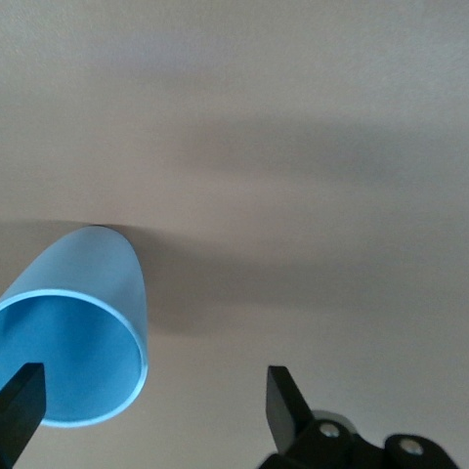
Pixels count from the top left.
Prompt: how far the cup at pixel (79, 313) from gripper fingers
Tell me briefly.
Response: 10.5 cm, roughly.

